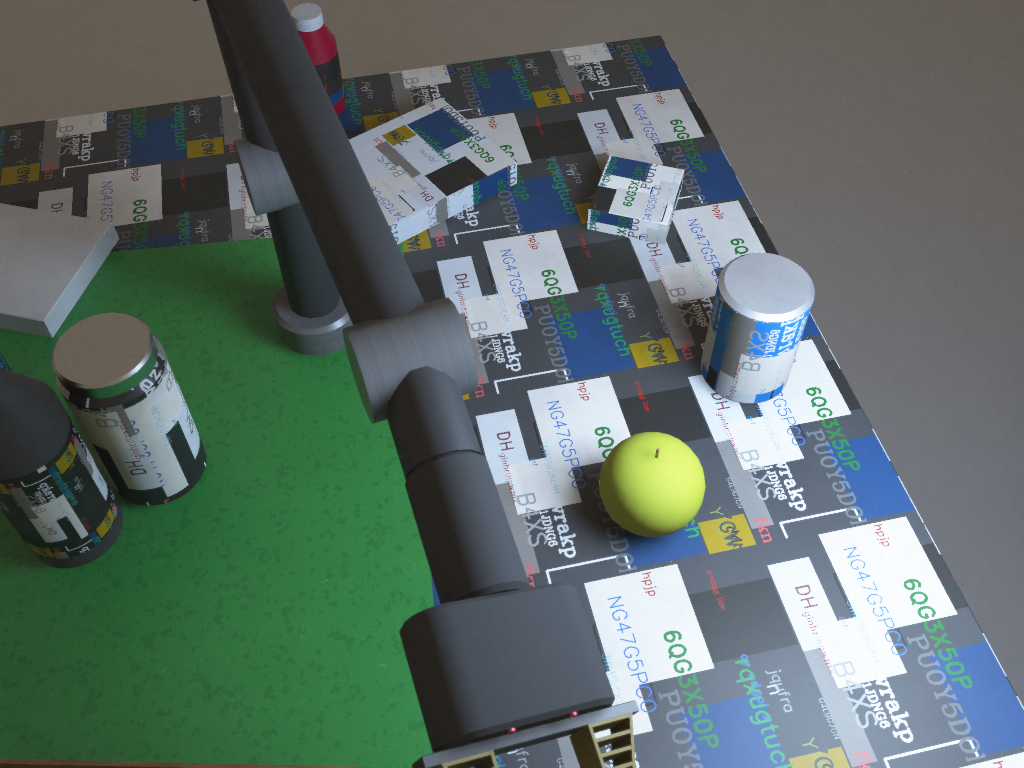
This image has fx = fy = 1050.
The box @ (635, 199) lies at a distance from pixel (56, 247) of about 0.54 m.
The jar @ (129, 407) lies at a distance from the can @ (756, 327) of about 0.46 m.
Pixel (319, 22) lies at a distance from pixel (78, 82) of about 1.69 m.
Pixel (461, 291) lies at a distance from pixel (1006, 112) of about 1.92 m.
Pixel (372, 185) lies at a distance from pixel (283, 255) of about 0.20 m.
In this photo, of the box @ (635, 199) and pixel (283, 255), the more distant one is the box @ (635, 199).
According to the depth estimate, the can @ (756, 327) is 0.80 m from the camera.
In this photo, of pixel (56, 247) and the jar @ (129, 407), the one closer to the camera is the jar @ (129, 407).
